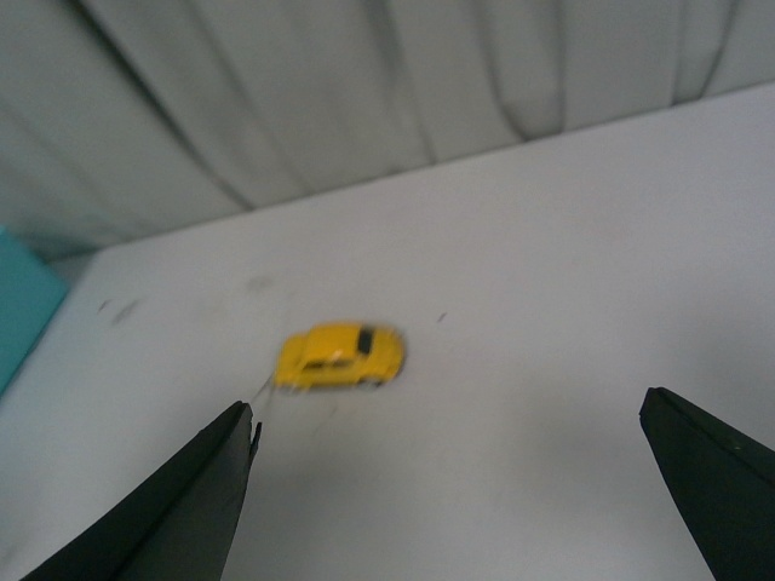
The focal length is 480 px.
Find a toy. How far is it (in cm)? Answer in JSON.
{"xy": [337, 354], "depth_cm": 33.6}
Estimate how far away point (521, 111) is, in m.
0.460
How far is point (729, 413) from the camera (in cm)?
27.3
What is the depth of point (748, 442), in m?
0.078
